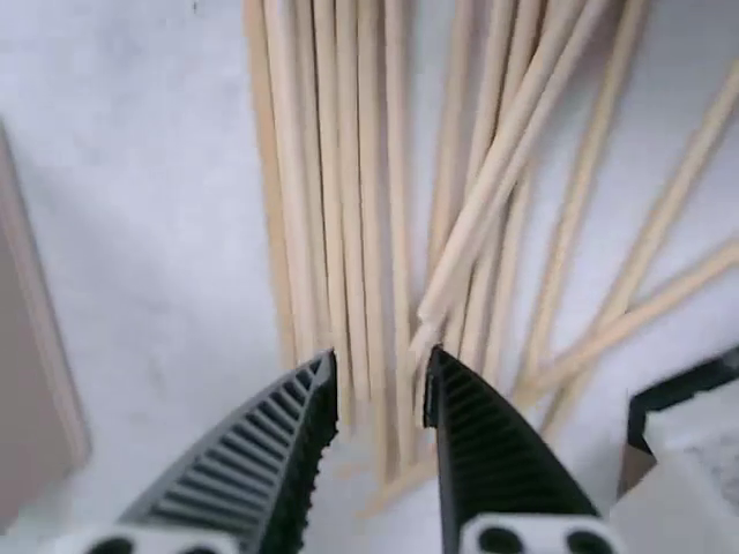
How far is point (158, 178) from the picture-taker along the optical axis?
0.169m

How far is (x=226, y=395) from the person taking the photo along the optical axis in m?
0.195

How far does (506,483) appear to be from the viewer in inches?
3.46

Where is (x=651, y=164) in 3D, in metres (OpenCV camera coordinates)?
(0.080, -0.032, 0.149)

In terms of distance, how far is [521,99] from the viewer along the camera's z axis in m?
0.145

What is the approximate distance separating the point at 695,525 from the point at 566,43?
0.444ft

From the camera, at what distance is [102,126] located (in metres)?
0.165

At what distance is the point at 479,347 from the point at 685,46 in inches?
4.08

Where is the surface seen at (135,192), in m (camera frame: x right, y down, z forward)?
(-0.077, -0.028, 0.171)

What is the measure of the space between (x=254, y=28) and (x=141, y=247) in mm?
81

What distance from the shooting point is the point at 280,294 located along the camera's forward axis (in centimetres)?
17.6

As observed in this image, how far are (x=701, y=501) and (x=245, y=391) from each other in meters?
0.148

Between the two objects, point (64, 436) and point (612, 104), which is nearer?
point (612, 104)

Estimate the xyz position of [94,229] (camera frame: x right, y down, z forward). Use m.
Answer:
(-0.094, -0.017, 0.178)

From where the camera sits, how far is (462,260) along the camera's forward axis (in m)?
0.161

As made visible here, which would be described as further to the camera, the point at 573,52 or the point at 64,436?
the point at 64,436

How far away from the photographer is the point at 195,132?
0.162 meters

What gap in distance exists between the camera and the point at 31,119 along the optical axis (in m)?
0.167

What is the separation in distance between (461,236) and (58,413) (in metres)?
0.165
